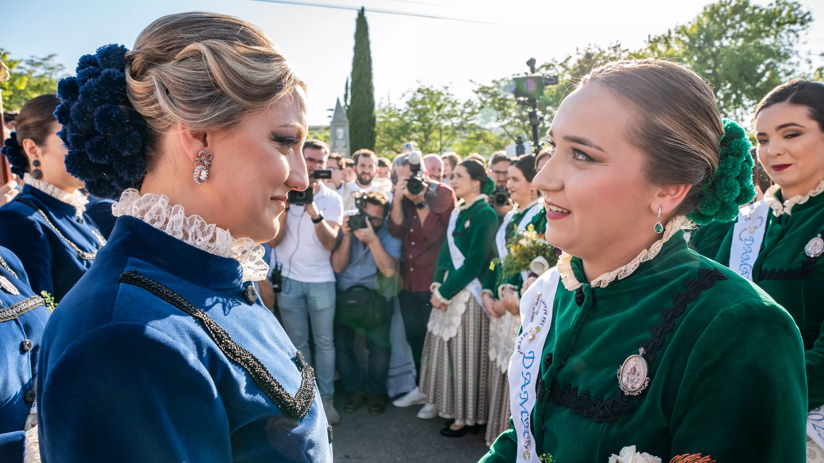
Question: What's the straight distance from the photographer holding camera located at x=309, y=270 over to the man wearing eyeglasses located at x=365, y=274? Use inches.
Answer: Approximately 14.7 inches.

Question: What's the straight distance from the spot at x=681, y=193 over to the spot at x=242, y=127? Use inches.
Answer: Approximately 35.9 inches.

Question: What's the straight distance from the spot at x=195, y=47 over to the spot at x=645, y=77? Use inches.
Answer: Approximately 35.3 inches.

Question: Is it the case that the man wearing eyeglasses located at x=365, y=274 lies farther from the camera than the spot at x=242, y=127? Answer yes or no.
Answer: Yes.

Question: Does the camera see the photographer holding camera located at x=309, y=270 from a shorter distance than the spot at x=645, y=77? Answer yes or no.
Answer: No.

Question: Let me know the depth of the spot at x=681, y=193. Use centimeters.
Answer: Approximately 131.6 centimeters.

